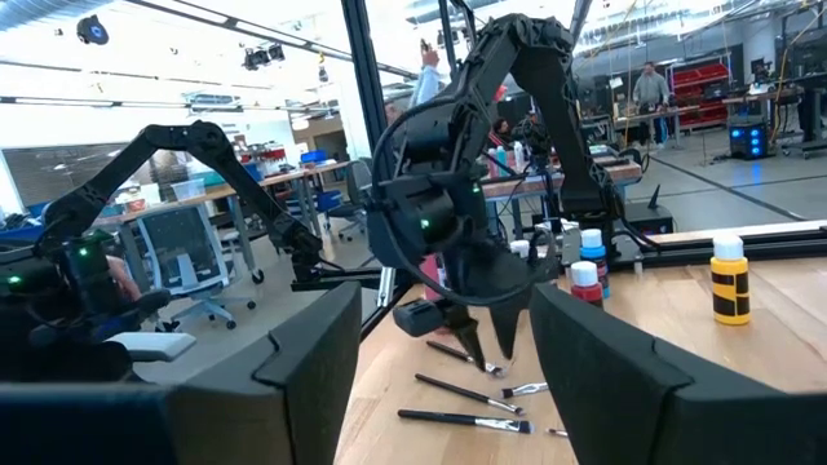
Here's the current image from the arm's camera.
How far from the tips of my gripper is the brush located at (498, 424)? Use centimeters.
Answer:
32.8
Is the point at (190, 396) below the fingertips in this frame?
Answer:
yes
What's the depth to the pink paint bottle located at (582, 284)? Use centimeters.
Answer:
47.1
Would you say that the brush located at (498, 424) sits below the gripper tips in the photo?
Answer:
yes
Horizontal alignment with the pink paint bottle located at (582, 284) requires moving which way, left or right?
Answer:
right
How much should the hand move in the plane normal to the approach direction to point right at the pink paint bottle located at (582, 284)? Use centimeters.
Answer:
right: 18.0; down: 16.8
